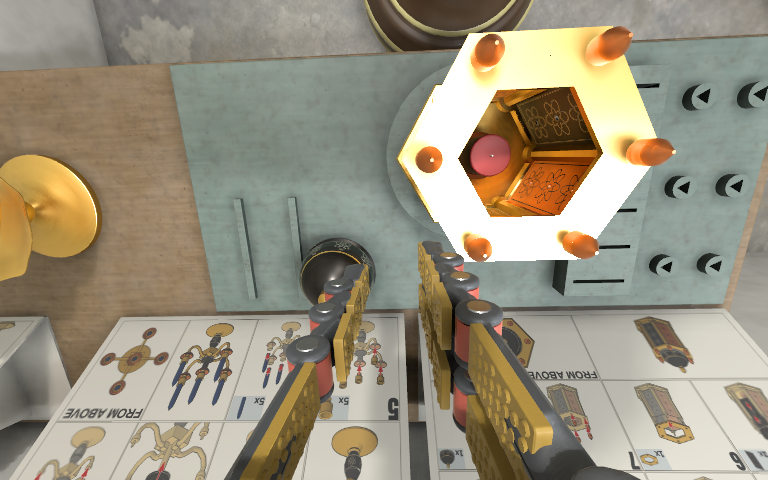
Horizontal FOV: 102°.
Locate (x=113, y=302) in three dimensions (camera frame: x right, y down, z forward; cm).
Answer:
(-40.2, 9.3, 46.0)

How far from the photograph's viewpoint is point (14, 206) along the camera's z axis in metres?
0.345

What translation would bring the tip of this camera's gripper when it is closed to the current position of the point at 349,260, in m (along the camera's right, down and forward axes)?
(-0.046, -0.004, 0.201)

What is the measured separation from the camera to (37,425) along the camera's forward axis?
52.5cm

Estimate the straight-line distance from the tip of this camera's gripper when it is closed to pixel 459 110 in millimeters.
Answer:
120

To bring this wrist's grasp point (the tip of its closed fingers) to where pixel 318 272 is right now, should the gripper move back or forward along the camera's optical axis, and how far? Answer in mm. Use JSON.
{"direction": "forward", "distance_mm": 194}

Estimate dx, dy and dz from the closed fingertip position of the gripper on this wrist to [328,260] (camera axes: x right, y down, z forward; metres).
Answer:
(-0.070, -0.004, 0.196)

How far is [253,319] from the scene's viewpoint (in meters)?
0.447

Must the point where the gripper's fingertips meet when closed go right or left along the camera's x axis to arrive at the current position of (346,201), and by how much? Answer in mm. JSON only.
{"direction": "left", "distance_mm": 53}

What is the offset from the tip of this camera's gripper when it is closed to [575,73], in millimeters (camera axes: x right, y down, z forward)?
(110, -128, 19)

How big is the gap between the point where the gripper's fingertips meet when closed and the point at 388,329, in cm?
27.6

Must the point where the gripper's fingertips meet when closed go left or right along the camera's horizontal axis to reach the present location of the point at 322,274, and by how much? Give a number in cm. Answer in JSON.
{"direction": "left", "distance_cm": 7.6}

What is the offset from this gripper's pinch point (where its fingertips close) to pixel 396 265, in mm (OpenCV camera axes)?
(12, 6, 251)

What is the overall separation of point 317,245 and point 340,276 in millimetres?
67

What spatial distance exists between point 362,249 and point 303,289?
88 millimetres

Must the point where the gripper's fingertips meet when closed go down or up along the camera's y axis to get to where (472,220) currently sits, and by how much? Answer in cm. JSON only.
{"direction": "up", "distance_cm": 4.1}

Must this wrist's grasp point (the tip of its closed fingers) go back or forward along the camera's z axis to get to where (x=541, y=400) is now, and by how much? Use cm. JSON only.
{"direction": "back", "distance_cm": 10.3}

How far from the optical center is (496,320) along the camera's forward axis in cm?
9.4

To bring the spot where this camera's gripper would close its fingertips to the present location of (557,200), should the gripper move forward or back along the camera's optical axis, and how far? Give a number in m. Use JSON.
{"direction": "forward", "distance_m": 0.083}
